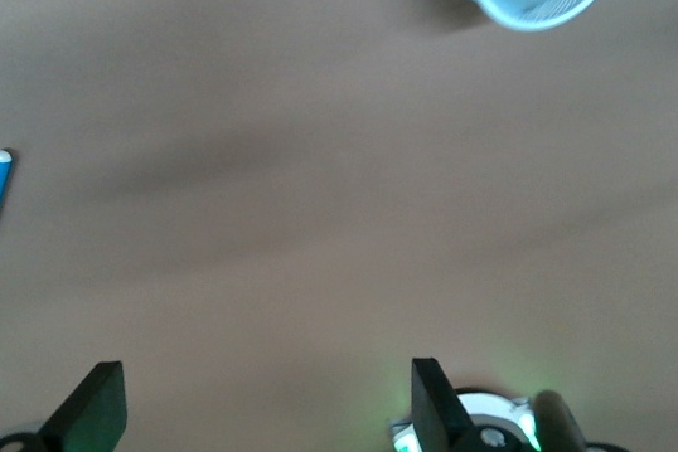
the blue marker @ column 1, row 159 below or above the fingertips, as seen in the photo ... above
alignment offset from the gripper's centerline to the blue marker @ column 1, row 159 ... left by 25.7 centimeters and up by 5.5 centimeters
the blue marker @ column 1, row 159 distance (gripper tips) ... 38.7 centimeters
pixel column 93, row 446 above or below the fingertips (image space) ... below
